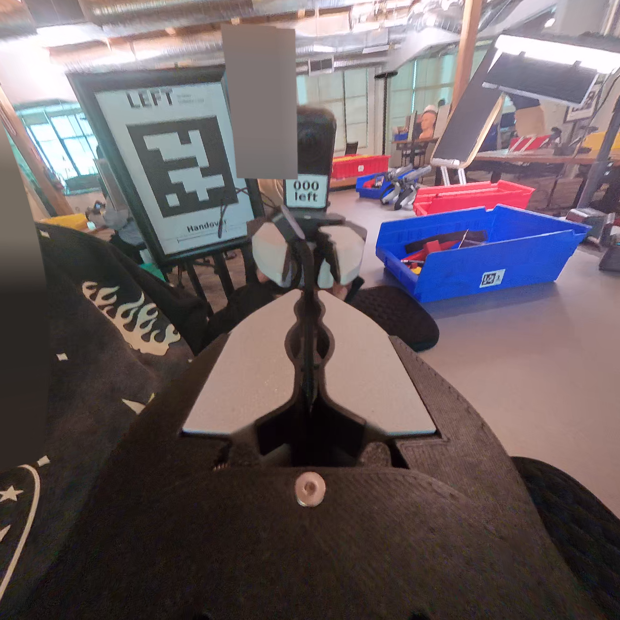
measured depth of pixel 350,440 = 7.1 centimetres.
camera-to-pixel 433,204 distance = 84.3 centimetres.
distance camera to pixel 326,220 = 22.4 centimetres.
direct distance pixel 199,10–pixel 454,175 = 415.9 centimetres.
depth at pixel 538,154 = 213.5 centimetres.
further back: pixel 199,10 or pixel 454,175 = Pixel 199,10.
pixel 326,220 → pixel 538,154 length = 292.5 centimetres.
